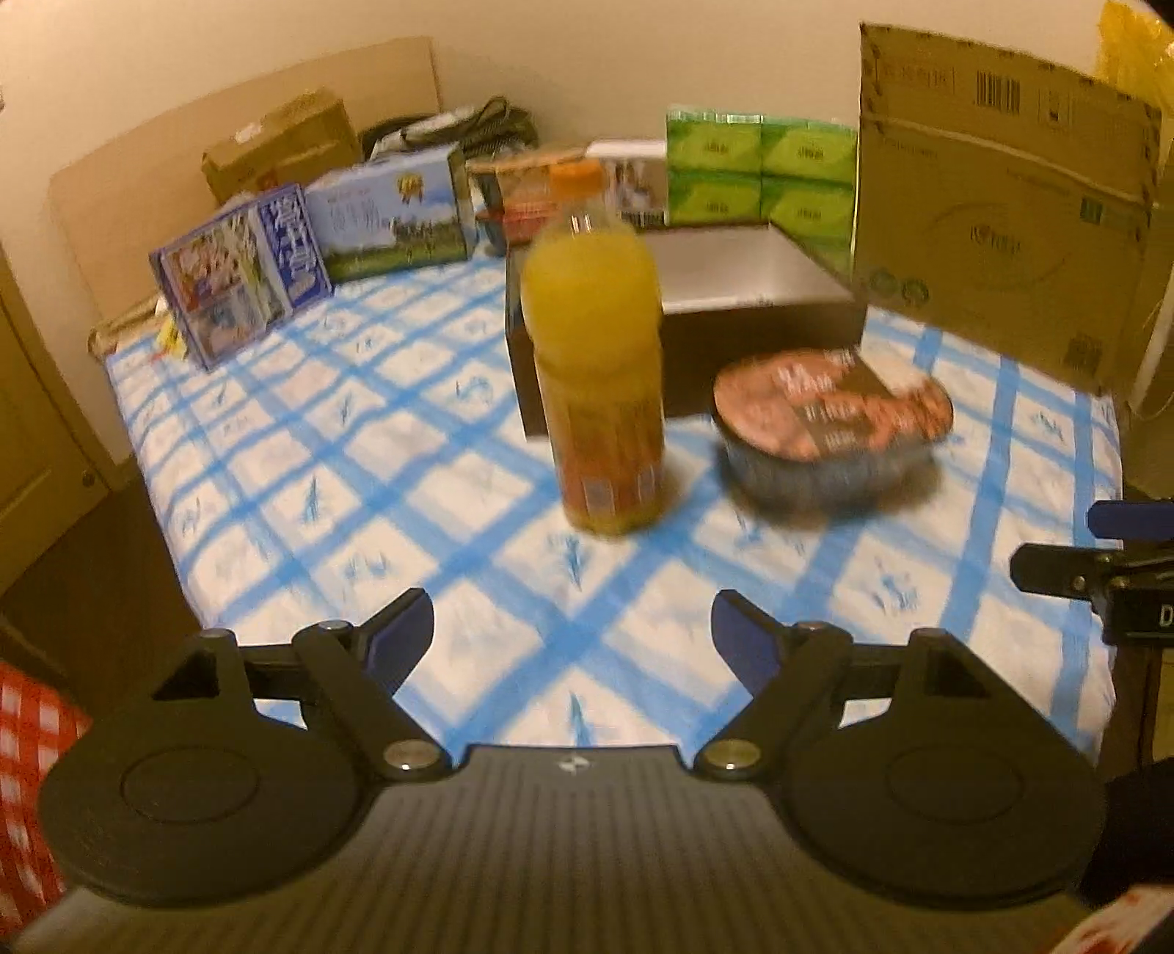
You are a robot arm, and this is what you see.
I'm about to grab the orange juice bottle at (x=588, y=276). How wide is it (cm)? 8.0 cm.
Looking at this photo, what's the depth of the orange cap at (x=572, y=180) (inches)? 10.8 in.
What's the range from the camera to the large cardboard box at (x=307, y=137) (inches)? 46.6 in.
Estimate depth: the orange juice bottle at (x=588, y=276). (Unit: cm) 30.1 cm.
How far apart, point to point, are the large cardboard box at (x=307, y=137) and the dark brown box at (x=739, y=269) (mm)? 1258 mm.
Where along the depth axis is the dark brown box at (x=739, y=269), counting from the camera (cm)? 67.3 cm.
